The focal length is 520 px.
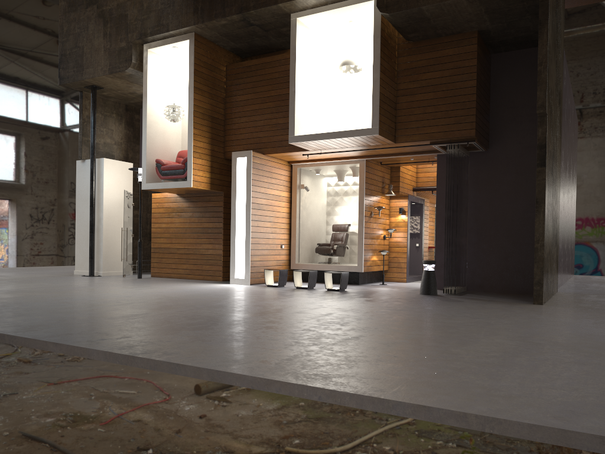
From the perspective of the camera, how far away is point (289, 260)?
13.5 meters

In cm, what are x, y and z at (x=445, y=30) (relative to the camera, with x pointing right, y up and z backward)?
(273, 424, -997)

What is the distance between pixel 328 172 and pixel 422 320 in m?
8.12

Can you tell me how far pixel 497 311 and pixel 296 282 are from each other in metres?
4.71

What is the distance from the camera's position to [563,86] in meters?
12.7

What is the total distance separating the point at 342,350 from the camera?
4.70 meters

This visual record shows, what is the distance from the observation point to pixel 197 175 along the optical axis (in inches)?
477

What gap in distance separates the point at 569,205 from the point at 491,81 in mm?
6541

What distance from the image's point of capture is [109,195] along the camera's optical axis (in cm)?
1435

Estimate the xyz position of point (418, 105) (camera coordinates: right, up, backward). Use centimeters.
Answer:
(233, 296, -1051)

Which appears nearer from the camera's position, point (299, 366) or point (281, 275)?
point (299, 366)

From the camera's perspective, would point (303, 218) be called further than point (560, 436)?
Yes

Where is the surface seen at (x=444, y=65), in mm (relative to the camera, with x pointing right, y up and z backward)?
(2781, 3663, -10242)

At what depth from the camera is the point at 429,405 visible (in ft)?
10.2

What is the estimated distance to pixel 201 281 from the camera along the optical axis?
42.9 ft

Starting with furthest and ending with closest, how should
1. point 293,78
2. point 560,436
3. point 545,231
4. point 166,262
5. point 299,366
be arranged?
point 166,262 > point 293,78 > point 545,231 > point 299,366 > point 560,436

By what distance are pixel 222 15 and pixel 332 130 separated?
11.4 feet

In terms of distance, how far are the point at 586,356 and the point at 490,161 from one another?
7329 millimetres

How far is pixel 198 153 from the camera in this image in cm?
1214

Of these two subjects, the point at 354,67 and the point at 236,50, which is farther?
the point at 236,50

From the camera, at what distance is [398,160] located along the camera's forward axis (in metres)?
12.9

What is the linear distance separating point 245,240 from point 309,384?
8.71m

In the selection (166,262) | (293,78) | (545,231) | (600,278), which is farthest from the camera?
(600,278)
